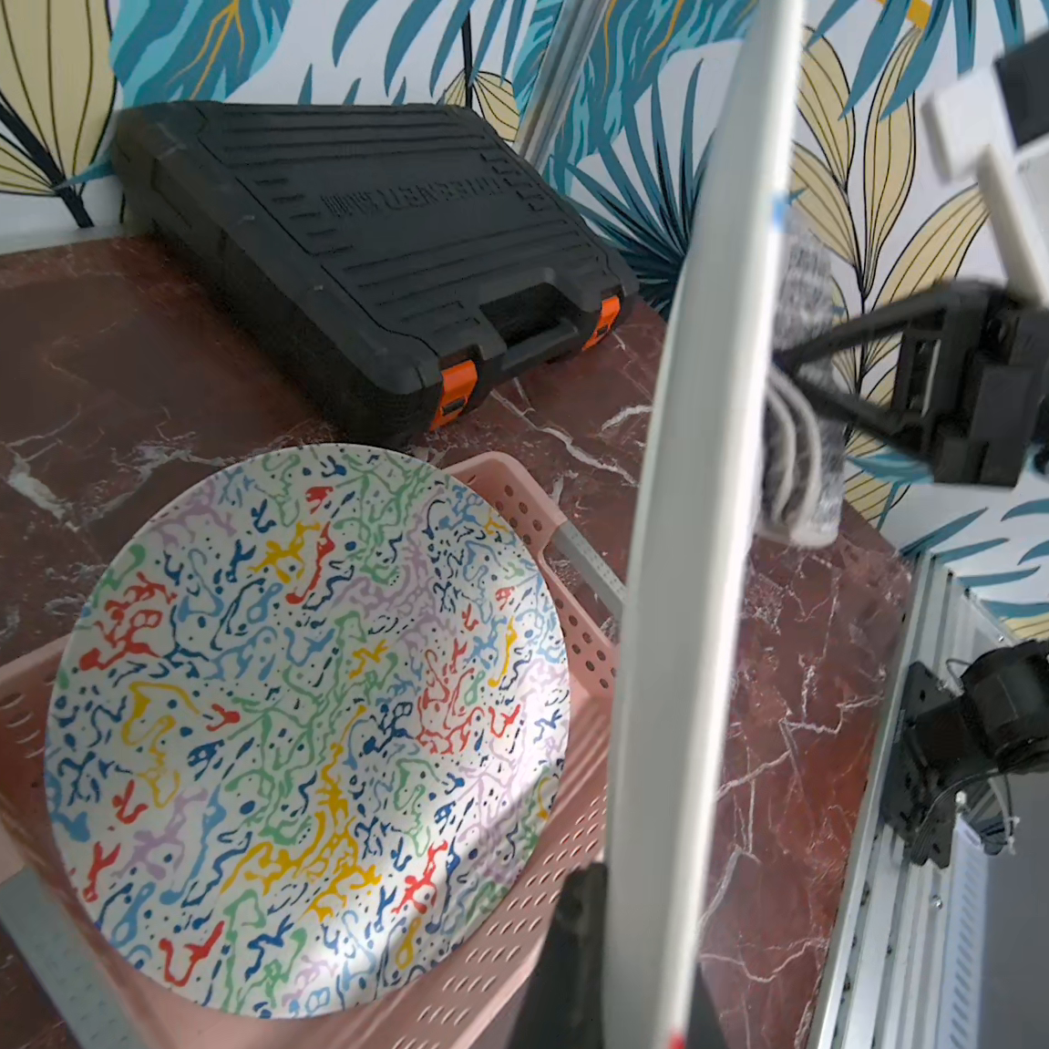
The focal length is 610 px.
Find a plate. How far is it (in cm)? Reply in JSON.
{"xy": [313, 700], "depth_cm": 29.9}
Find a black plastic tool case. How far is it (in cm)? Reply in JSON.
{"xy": [379, 237], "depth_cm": 47.6}
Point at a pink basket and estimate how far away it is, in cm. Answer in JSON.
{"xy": [391, 1045], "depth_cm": 27.6}
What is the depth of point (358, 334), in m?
0.41
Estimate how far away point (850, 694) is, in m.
0.59
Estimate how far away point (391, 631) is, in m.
0.33
